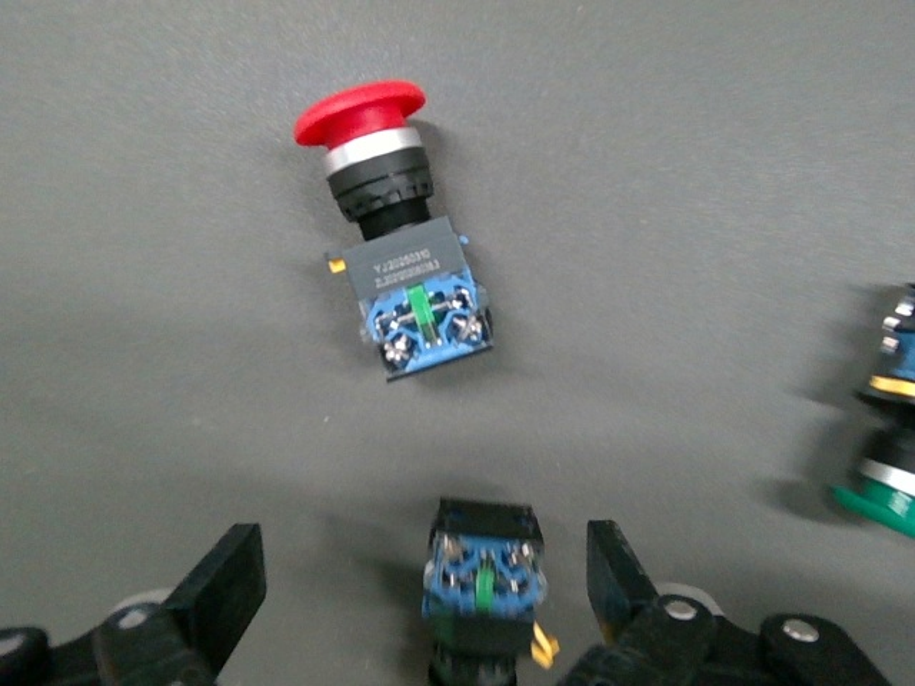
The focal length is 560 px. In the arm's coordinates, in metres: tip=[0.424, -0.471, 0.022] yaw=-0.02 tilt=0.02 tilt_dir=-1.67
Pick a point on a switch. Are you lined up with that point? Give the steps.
Switch: pixel (485, 579)
Where the gripper would land: (428, 549)
Offset right in the picture: about 0.017 m
Offset up in the picture: about -0.008 m
Picture right, in the arm's axes = (cos(yaw), sin(yaw)) = (cos(-0.02), sin(-0.02)) = (1.000, -0.020)
Picture up, in the arm's axes = (-sin(yaw), cos(yaw)) = (0.020, 1.000)
Move = offset right * picture right + offset up * picture up = 0.017 * (1.000, -0.020) + (-0.008) * (0.020, 1.000) = (0.017, -0.008) m
Target = tip + move = (0.424, -0.471) + (0.017, -0.008) = (0.441, -0.479) m
Distance to move = sqrt(0.017^2 + (-0.008)^2) = 0.019 m
Lined up (within 0.02 m)? 0.019 < 0.02, so yes
